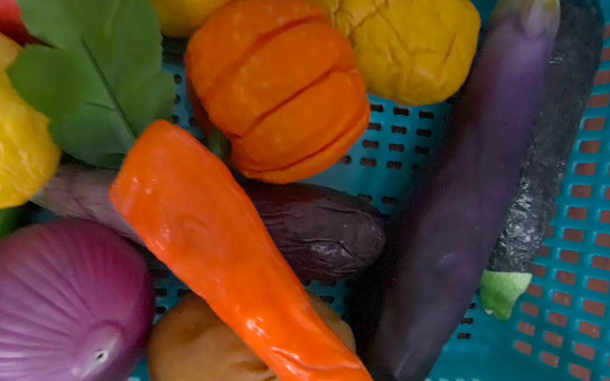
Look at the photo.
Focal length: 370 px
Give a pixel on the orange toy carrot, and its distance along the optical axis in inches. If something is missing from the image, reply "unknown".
(228, 267), 4.3 inches
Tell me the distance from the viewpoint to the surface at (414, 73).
6.4 inches
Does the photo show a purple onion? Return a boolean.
True
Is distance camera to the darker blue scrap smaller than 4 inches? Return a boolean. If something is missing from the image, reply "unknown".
unknown
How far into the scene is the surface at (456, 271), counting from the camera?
6.8 inches
